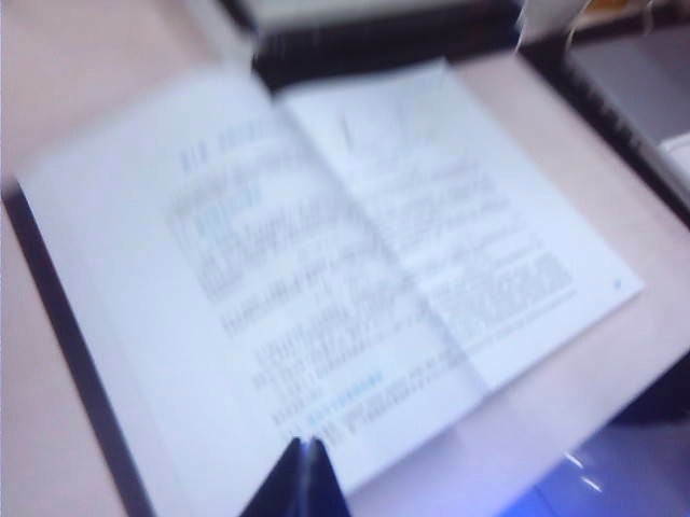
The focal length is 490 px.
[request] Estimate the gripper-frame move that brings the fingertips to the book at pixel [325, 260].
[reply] left 0.008 meters; down 0.049 meters; forward 0.166 meters
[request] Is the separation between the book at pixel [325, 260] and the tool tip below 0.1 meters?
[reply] no
